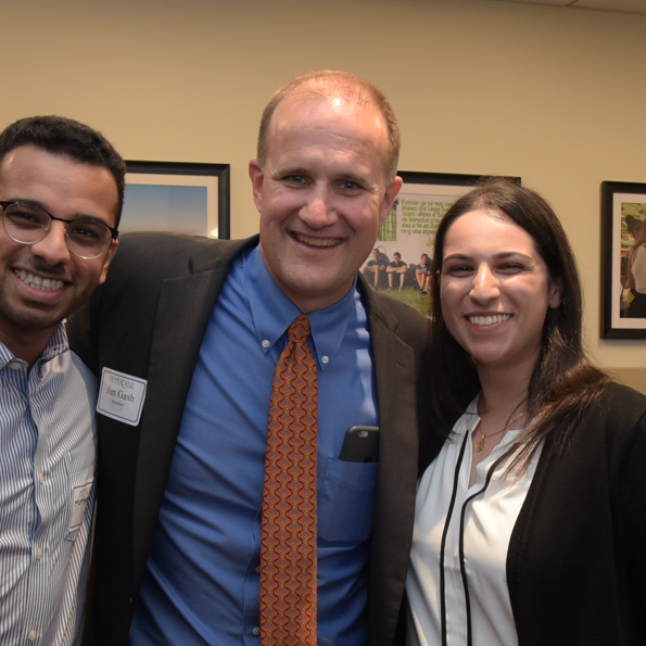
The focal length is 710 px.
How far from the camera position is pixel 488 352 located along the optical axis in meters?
1.64

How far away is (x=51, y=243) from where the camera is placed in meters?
1.37

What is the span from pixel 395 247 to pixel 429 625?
2.11m

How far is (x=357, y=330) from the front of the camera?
183 centimetres

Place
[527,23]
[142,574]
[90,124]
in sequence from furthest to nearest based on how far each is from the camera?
[527,23] > [90,124] > [142,574]

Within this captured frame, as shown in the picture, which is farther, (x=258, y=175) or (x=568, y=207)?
(x=568, y=207)

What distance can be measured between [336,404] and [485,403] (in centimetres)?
39

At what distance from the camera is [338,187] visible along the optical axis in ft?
5.32

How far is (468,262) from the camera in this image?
1683 millimetres

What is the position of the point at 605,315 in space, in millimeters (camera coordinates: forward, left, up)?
(3589, -1414, 37)

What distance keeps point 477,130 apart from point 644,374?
58.7 inches

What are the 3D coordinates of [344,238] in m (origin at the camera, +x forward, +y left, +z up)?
(1.64, -0.05, 0.20)

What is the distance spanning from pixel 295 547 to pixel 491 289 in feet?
2.37

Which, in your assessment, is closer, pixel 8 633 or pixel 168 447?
pixel 8 633

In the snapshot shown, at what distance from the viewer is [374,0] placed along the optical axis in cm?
336

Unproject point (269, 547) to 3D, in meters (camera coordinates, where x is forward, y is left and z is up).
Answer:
(1.52, 0.12, -0.49)

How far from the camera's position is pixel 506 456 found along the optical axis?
154 cm

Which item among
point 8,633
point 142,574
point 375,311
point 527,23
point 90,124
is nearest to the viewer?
point 8,633

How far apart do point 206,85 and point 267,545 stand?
2.30 metres

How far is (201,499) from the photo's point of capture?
1.58 metres

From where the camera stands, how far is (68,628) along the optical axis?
1445 mm

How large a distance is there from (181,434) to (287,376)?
28cm
